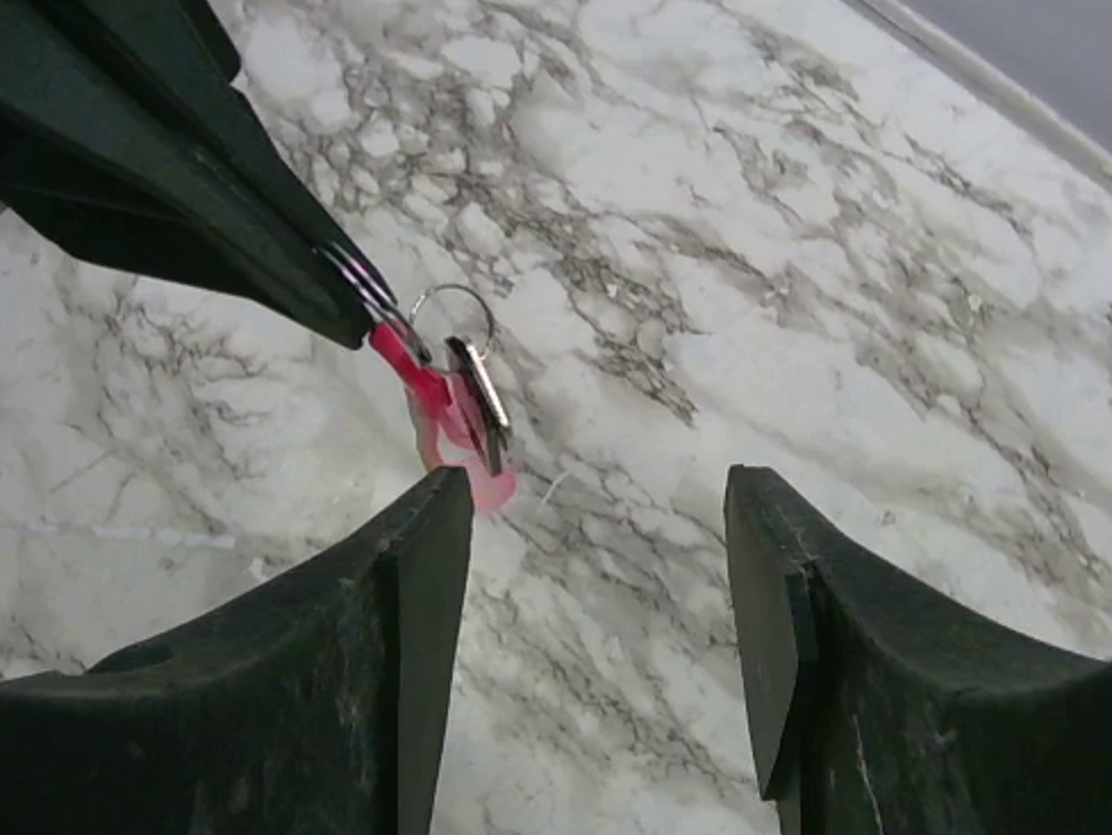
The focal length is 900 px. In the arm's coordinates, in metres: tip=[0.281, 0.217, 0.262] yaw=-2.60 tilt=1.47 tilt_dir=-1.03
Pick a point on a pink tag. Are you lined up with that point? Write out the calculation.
Pink tag: at (440, 408)
Where the gripper would land, going straight down: (559, 768)
Error right in the picture: about -0.031 m
Error up in the picture: about 0.032 m
Picture right, in the arm's axes = (cos(yaw), sin(yaw)) = (cos(-2.60), sin(-2.60)) = (-0.857, -0.516)
Picture up, in the arm's axes = (-sin(yaw), cos(yaw)) = (0.516, -0.857)
Move = error right * picture right + error up * picture up = -0.031 * (-0.857, -0.516) + 0.032 * (0.516, -0.857) = (0.043, -0.011) m
Target = tip + move = (0.281, 0.217) + (0.043, -0.011) = (0.324, 0.206) m
Length of the move = sqrt(0.043^2 + (-0.011)^2) = 0.044 m
Lined up (within 0.02 m)? 0.044 >= 0.02, so no
